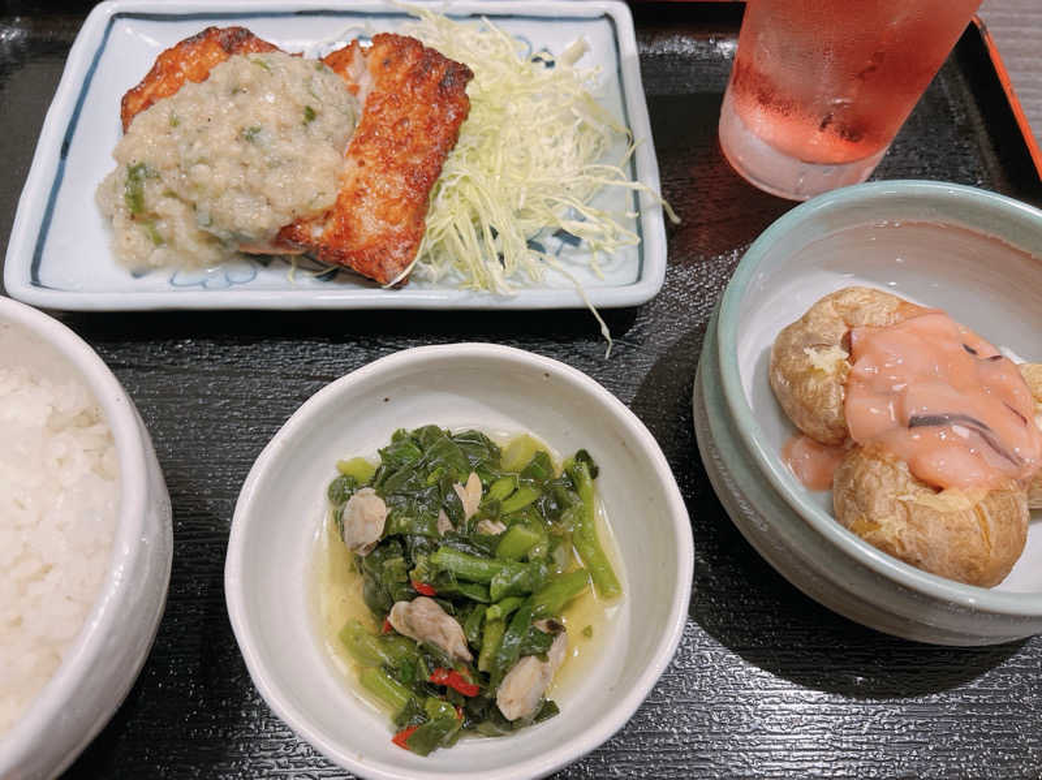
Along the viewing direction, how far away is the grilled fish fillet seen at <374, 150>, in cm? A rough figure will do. Looking through the camera, the grilled fish fillet seen at <374, 150> is about 35 cm away.
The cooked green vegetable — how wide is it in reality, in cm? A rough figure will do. The cooked green vegetable is approximately 8 cm in width.
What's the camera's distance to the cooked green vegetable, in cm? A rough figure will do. Seen from the camera, the cooked green vegetable lies at a depth of 26 cm.
